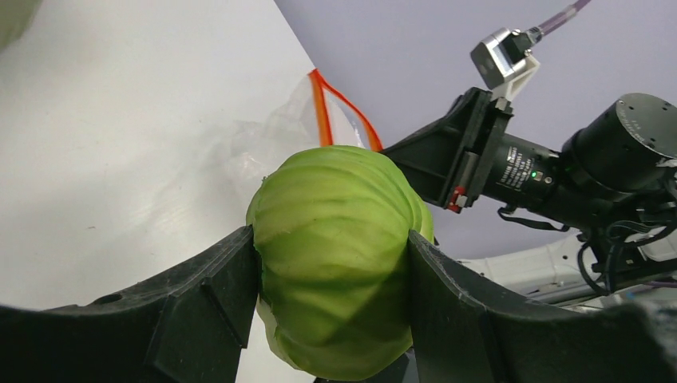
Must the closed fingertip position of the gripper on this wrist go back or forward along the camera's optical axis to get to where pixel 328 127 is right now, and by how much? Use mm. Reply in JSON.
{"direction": "forward", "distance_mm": 151}

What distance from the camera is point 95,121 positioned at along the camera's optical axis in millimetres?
381

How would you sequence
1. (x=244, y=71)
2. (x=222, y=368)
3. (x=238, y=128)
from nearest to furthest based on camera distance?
(x=222, y=368), (x=238, y=128), (x=244, y=71)

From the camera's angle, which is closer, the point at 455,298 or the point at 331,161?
the point at 455,298

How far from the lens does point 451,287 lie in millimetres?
82

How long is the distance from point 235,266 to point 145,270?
0.30 m

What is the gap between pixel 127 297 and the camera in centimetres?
7.5

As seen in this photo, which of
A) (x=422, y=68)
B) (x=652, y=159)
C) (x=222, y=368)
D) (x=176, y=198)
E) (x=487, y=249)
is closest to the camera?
(x=222, y=368)

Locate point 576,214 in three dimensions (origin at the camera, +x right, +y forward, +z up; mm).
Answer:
(189, 279, -15)

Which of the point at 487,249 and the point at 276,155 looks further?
the point at 487,249

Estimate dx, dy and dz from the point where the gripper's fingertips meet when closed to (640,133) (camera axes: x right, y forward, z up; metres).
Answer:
(0.192, 0.066, 0.056)

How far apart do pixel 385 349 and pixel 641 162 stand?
0.710 feet

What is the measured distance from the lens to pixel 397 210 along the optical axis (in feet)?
0.43

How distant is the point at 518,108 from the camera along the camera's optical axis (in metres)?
0.74

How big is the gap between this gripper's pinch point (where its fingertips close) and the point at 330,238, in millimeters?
33

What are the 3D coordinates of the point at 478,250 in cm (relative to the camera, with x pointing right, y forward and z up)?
(35.4, 90.3, -14.5)

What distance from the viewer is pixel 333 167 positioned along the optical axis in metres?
0.13

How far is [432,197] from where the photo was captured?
29.2cm

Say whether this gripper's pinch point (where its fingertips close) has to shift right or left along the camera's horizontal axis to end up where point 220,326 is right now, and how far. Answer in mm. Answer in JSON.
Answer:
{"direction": "left", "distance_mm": 31}

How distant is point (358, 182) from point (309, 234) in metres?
0.03

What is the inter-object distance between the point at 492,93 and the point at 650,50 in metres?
0.58

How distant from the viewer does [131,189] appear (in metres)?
0.38

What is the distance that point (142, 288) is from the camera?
0.08 metres

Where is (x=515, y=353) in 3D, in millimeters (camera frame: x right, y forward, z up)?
(26, 52, -24)

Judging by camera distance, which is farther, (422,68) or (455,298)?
(422,68)

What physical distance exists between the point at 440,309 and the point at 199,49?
593mm

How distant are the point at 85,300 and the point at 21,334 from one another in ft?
1.11
